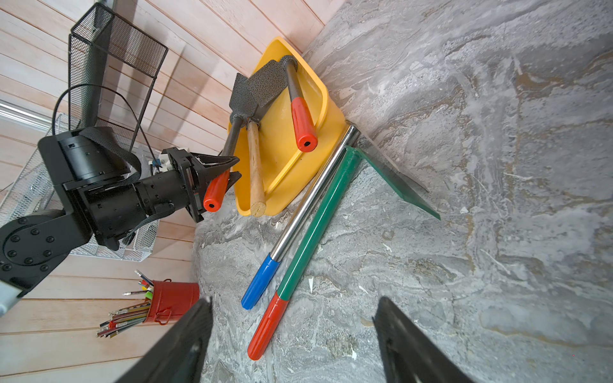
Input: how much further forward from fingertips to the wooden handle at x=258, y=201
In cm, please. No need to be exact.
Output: 21
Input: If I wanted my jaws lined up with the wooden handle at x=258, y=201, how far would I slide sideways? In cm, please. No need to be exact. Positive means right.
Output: -5
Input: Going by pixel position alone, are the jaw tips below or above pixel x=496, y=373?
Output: above
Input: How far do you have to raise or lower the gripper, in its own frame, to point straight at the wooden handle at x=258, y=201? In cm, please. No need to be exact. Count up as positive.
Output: -7
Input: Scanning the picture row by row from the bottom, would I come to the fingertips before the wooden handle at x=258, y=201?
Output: yes
